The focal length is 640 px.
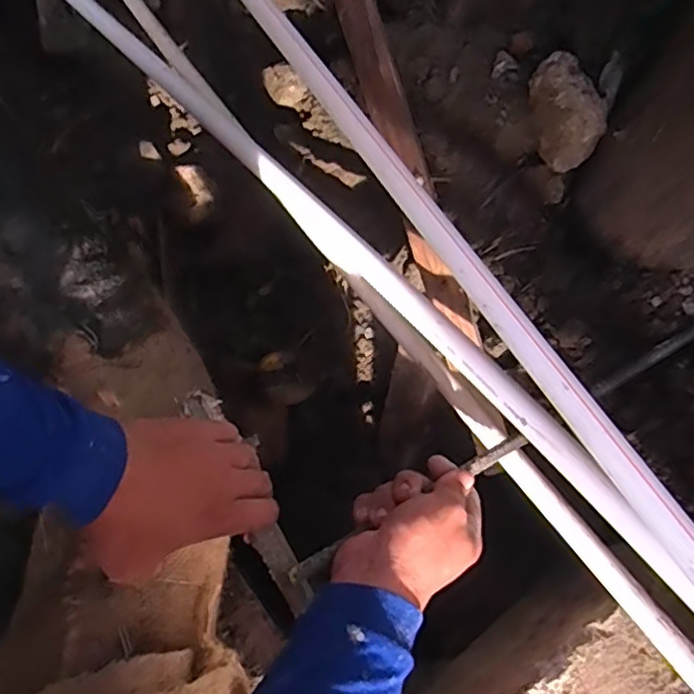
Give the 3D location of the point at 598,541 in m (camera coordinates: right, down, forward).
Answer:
(0.195, 0.151, 0.493)

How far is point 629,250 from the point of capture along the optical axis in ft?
2.091

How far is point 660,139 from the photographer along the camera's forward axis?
53.2 cm

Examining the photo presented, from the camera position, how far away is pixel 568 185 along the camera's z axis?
0.688 metres

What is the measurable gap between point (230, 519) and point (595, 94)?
21.19 inches

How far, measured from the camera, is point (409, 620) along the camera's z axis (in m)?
0.391

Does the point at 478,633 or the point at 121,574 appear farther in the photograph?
the point at 478,633

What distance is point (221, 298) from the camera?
2.825 feet

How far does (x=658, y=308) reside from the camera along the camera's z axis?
1.998 ft

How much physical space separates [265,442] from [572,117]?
51.9 centimetres

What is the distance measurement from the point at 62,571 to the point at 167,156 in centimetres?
58.3

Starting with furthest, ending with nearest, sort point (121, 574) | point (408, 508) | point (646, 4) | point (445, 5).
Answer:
point (445, 5), point (646, 4), point (408, 508), point (121, 574)

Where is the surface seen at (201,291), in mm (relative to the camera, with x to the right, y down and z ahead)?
(-198, -75, 863)

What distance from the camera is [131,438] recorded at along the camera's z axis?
0.393 metres

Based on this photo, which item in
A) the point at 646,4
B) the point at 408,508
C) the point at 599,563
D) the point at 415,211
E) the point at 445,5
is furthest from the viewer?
the point at 445,5

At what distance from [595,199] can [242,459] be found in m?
0.441

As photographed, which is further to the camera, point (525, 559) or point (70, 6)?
point (70, 6)

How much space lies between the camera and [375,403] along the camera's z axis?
803mm

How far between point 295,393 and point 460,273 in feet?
1.163

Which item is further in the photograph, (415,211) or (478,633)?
(478,633)

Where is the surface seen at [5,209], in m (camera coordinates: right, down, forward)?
(-0.349, -0.141, 0.651)

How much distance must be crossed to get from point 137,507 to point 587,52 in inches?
25.97

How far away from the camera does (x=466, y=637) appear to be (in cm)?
69.9
